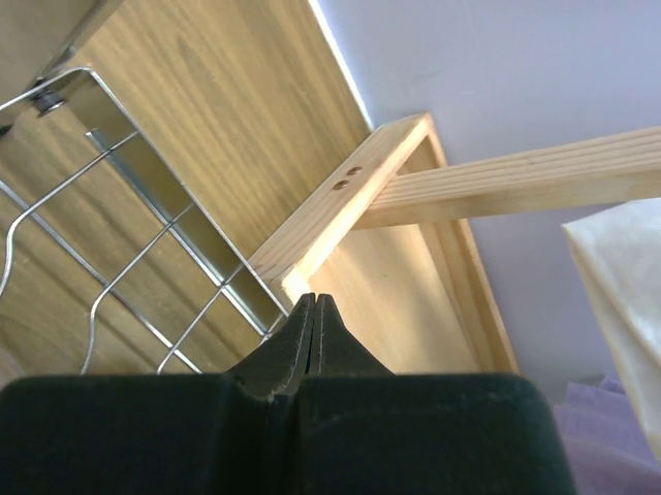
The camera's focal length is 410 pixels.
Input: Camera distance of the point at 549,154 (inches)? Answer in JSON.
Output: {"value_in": 9}
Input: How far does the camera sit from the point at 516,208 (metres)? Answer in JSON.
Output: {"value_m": 0.23}
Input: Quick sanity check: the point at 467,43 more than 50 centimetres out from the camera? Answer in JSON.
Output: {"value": false}
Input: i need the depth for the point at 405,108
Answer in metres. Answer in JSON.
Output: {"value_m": 0.37}
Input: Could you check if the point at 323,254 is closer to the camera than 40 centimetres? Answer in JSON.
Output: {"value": true}
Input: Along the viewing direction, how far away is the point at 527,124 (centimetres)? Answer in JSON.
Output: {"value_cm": 34}
